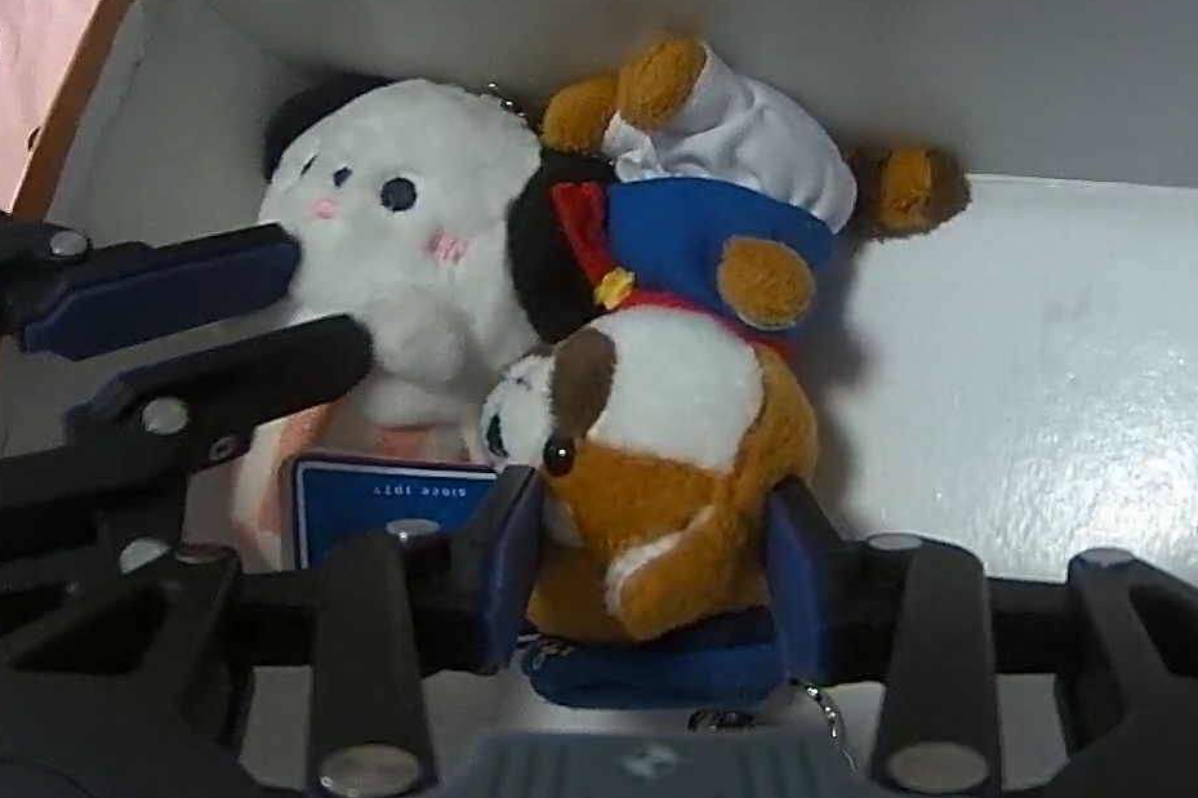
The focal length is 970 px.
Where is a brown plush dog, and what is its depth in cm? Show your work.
Location: (662, 427)
Opposite edges: (619, 310), (698, 618)
Size in the image = √((698 - 619)² + (618 - 310)²) = 318 px
Real size ≈ 4.9 cm
Distance = focal length · real size / size in the image = 970 · 4.9 / 318 = 14.9 cm
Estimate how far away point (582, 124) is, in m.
0.18
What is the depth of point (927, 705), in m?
0.07
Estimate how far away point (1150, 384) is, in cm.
16.7
